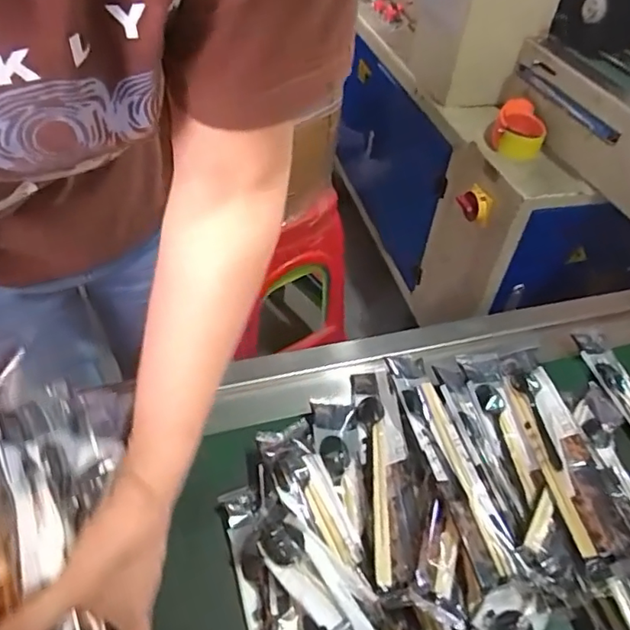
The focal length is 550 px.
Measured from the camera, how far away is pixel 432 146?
52.89 inches

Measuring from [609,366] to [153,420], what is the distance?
0.55 m

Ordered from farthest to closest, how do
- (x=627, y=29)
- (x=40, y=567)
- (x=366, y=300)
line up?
(x=366, y=300) > (x=627, y=29) > (x=40, y=567)

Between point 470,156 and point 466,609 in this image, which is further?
point 470,156

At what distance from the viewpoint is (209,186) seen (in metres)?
0.33

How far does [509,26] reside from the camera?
1052mm

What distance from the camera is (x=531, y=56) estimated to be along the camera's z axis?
3.501 ft

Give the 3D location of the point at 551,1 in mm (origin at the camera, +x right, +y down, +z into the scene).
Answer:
(468, -620, 1027)

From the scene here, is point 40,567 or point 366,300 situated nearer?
point 40,567

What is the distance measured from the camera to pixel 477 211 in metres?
1.05

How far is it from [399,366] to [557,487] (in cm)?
18.5

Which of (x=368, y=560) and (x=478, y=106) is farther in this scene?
(x=478, y=106)

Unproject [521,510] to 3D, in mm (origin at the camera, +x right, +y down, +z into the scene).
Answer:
(190, 177, 530)

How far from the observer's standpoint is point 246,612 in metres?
0.47

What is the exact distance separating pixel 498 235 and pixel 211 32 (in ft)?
2.84

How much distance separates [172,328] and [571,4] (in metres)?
1.23

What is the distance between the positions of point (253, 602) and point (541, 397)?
1.136 ft

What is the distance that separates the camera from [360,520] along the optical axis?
1.661ft

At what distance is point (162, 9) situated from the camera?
0.704 ft

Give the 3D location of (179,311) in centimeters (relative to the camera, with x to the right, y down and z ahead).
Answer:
(-8.8, -0.4, 35.9)

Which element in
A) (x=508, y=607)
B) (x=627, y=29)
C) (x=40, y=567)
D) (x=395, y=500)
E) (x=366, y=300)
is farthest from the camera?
(x=366, y=300)

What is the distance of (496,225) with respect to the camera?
39.92 inches

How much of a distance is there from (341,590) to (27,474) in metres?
0.24
